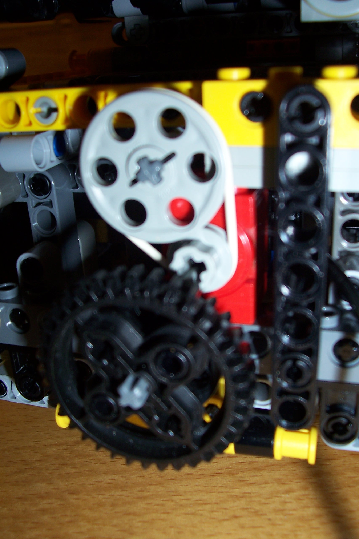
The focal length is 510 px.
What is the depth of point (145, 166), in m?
0.080
